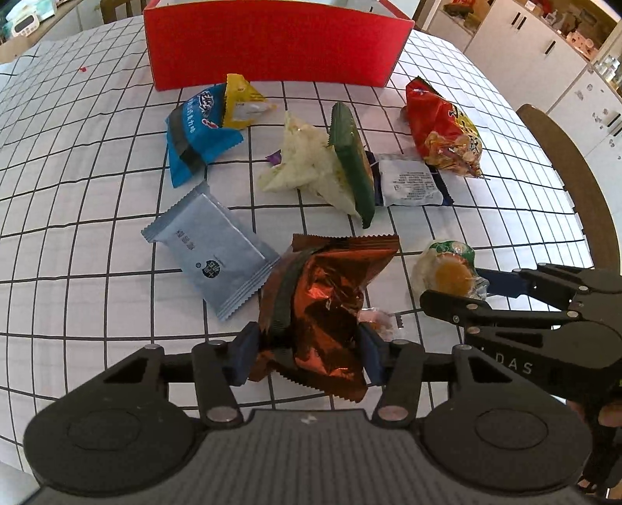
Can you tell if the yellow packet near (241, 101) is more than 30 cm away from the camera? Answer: no
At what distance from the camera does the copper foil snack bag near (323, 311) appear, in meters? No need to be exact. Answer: ~0.13 m
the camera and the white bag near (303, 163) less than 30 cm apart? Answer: yes
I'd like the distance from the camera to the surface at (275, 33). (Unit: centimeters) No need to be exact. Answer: ~22 cm
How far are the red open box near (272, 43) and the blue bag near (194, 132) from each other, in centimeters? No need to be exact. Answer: ~14 cm
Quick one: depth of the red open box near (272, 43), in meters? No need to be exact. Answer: ~0.23 m
